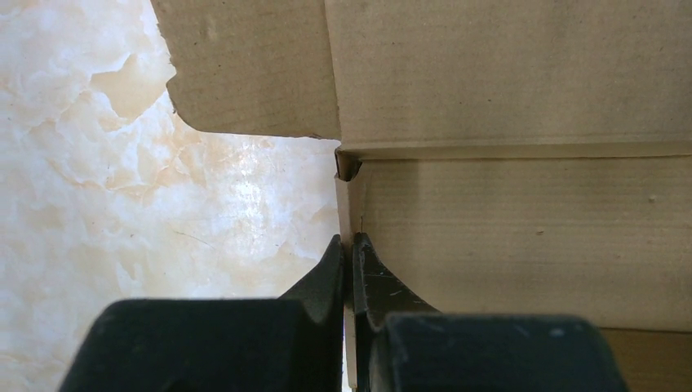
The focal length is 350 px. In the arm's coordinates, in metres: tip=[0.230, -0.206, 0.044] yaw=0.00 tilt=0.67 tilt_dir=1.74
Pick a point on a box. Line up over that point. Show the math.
Box: at (503, 106)
Where the gripper would land: (359, 221)
Error right in the picture ≈ 0.052 m
Error up in the picture ≈ 0.054 m
Picture right, in the arm's axes = (cos(yaw), sin(yaw)) = (cos(0.00), sin(0.00)) = (1.000, 0.000)
Picture up, in the arm's axes = (-sin(yaw), cos(yaw)) = (0.000, 1.000)
Move = error right × picture right + error up × picture up = 0.052 × (1.000, 0.000) + 0.054 × (0.000, 1.000) = (0.052, 0.054) m
Goal = tip + move = (0.230, -0.206) + (0.052, 0.054) = (0.282, -0.152) m
Length of the move = √(0.052² + 0.054²) = 0.075 m
Lined up before moving (within 0.02 m)? 0.075 ≥ 0.02, so no
